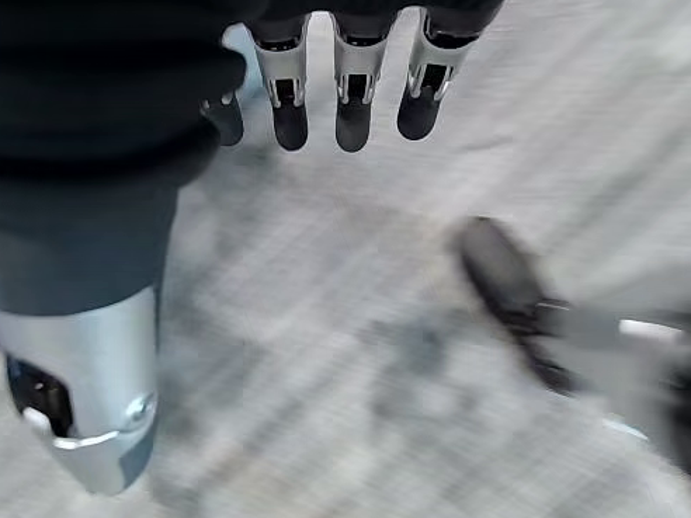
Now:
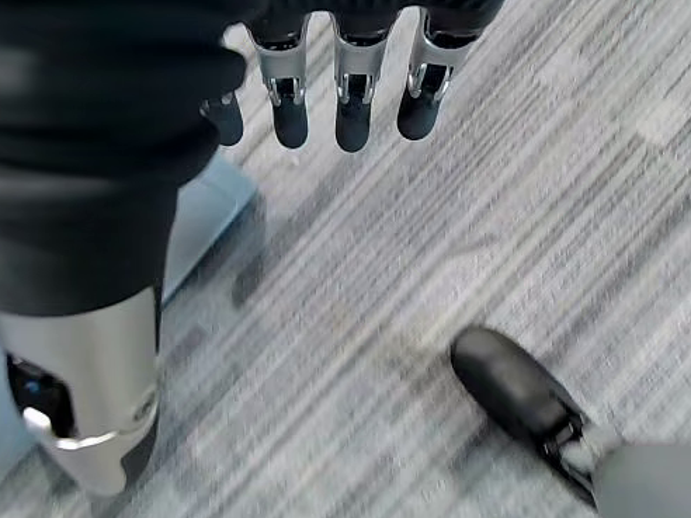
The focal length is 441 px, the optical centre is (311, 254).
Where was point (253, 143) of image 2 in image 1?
hidden
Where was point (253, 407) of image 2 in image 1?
[262, 279]
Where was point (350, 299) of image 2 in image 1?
[365, 185]
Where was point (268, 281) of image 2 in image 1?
[284, 161]
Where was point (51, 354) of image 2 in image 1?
on the gripper
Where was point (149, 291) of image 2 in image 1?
on the gripper
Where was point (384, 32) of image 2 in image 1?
on the gripper
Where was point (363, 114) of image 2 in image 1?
on the gripper
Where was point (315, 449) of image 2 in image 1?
[318, 319]
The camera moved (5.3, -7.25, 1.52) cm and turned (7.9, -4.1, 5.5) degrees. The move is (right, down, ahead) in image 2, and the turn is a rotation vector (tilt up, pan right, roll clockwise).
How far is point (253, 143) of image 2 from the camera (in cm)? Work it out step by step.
Match in image 1: hidden, so can't triangulate
Depth ≈ 62.2 cm
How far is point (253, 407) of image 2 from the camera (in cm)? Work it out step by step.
Match in image 1: (262, 279)
Lens distortion: small
Without the rotation = (262, 279) rotated by (-7.9, 4.1, -5.5) degrees = (299, 344)
Shift in y = 344 − 407 = -63 px
Pixels from centre = 344 − 254 = 90 px
Depth = (focal length × move down − pixels from centre × move ahead) / shift = (441 × (-7.25) − 90 × 1.52) / (-63) = (-3197.25 − 136.8) / (-63) = -3334.05 / (-63) = 52.9 cm
